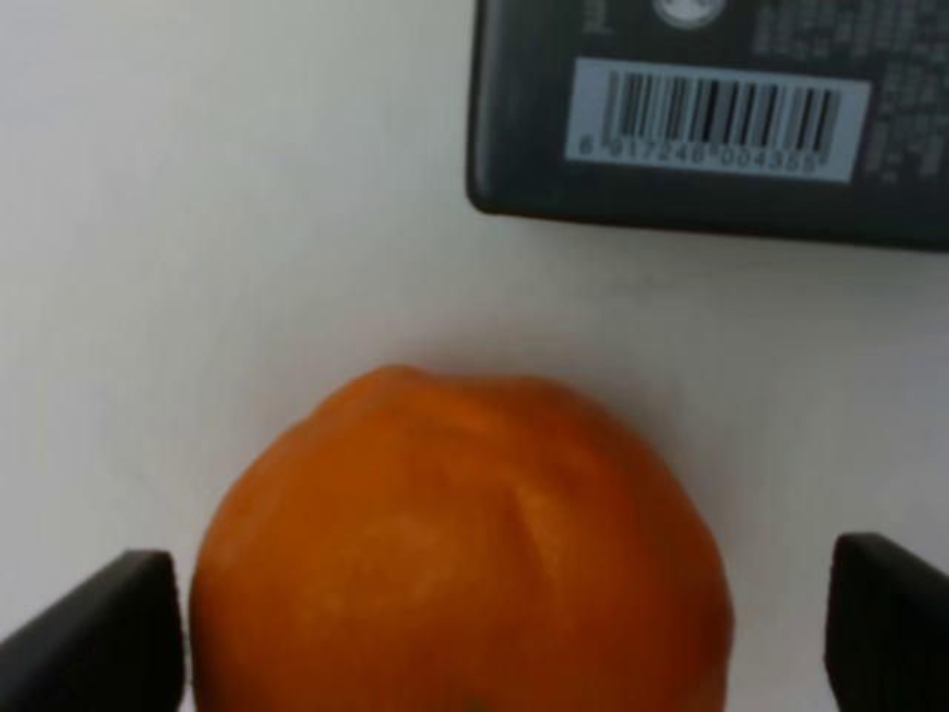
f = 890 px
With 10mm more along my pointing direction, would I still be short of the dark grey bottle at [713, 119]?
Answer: Yep
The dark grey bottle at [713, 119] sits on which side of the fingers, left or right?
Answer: From what I can see, right.
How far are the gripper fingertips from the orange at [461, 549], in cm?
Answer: About 1.6cm from the orange at [461, 549].
